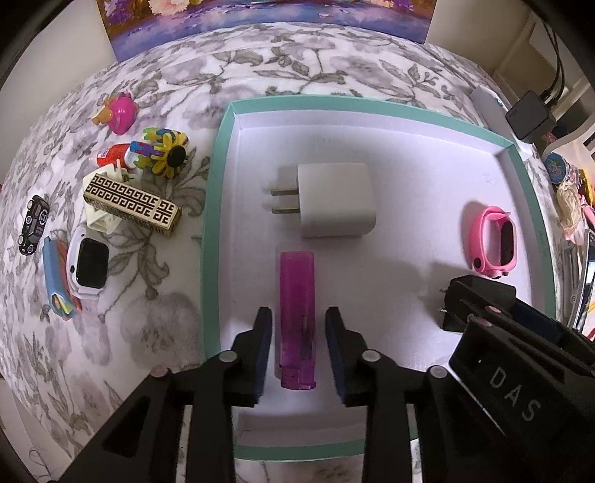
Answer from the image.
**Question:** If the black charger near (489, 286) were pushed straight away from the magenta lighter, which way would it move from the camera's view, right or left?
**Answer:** Right

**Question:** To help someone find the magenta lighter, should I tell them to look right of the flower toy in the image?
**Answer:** Yes

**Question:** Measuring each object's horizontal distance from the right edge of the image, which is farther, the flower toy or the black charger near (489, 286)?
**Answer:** The flower toy

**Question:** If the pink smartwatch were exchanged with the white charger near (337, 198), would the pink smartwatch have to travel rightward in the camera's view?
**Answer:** No

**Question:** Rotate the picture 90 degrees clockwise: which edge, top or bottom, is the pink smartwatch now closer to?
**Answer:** Bottom

